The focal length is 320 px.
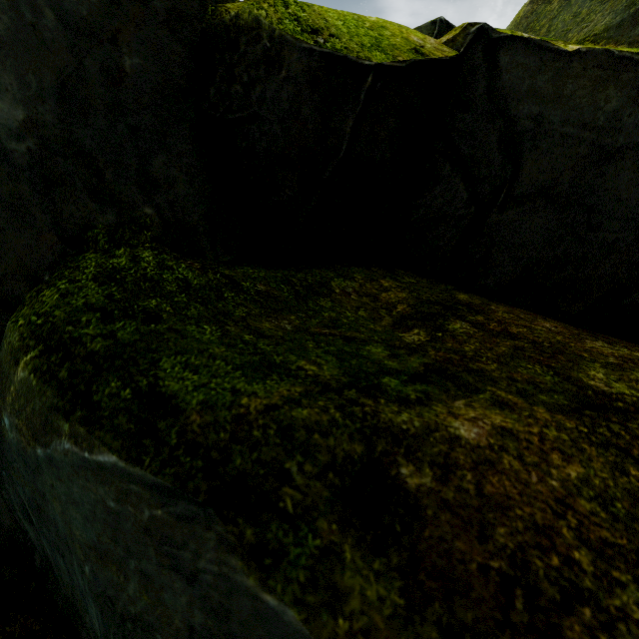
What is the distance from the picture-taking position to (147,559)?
60 cm

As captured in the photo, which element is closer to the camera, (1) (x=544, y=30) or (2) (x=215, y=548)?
(2) (x=215, y=548)

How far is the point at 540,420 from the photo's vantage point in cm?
63

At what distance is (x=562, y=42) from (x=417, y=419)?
2.49 m

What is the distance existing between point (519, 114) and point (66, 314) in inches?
75.3

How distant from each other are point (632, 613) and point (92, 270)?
1317 millimetres

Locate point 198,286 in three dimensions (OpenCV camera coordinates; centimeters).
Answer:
(-38, -11, 101)

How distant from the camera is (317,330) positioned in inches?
38.3

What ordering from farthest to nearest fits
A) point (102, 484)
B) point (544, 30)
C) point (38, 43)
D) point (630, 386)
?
point (544, 30)
point (38, 43)
point (630, 386)
point (102, 484)

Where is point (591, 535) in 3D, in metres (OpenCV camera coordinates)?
(0.42, 0.33, 0.49)

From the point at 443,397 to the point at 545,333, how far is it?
2.09 feet

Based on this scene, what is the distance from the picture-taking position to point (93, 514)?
2.24ft

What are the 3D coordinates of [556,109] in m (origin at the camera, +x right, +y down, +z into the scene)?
(1.07, -0.95, 1.44)

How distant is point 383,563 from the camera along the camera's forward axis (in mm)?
456

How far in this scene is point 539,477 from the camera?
1.79 ft

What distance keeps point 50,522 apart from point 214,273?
813 millimetres

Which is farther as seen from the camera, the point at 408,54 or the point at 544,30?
the point at 544,30

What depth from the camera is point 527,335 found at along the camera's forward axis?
1.03m

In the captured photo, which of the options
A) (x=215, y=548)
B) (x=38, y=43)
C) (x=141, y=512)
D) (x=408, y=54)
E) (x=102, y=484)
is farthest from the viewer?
(x=408, y=54)

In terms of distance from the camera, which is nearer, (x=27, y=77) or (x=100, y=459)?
(x=100, y=459)

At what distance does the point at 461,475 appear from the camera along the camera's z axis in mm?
535

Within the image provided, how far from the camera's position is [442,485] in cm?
52

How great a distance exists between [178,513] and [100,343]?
0.44m
